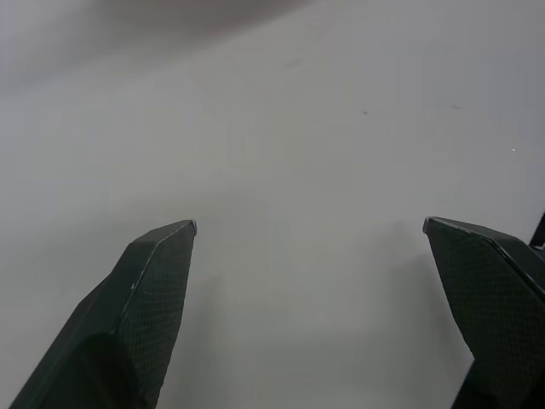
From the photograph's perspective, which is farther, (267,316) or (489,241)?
(267,316)

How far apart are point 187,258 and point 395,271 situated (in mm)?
62

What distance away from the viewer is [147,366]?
6.4cm

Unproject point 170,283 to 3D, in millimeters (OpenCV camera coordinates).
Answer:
(-23, 18, 78)

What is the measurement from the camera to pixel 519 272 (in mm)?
62

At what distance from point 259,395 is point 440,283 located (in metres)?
0.06

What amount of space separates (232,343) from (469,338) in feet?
0.21

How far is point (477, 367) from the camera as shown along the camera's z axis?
0.07 m

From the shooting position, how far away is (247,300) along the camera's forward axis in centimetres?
10.9

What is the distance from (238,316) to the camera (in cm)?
10.6

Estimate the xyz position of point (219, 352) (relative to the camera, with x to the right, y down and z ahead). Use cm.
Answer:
(-1.6, 4.3, 10.0)

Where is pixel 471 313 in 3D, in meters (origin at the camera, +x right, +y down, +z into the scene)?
(0.047, 0.025, 0.078)

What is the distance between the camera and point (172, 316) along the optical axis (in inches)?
3.06

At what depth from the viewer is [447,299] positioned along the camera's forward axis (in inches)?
3.44

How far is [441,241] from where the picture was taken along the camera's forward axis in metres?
0.09

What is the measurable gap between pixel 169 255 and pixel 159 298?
0.01m

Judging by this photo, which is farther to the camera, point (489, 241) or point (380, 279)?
point (380, 279)

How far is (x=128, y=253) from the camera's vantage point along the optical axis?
2.81 inches

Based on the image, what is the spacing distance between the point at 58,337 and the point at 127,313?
0.01 meters

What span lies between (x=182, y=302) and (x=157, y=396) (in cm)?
2.3
